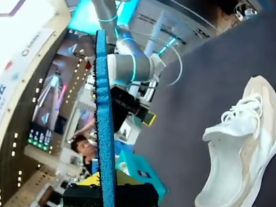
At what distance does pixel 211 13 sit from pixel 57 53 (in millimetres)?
6668

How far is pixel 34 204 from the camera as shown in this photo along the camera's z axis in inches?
165.13

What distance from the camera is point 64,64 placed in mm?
6077

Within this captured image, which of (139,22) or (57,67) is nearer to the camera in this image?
(139,22)

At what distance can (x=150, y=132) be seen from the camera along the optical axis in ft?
2.794

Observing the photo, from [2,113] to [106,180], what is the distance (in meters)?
7.021

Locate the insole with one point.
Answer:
(104, 125)

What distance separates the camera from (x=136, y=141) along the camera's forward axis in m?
1.049

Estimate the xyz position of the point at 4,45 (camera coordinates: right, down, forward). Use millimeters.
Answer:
(-5321, -2653, 3634)

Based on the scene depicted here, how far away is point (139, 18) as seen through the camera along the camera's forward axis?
3387 mm

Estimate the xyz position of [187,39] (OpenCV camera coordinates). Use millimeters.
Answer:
(1150, -1424, 2858)

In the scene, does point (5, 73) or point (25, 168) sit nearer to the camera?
point (5, 73)

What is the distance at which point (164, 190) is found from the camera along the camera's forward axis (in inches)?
17.26

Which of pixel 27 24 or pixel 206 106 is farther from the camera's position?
pixel 27 24

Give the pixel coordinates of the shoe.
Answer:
[242, 153]

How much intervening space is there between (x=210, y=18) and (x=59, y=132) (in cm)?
727.5

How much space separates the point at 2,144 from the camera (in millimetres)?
3893

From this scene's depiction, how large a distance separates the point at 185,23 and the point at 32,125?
7498 mm

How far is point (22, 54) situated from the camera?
4574mm
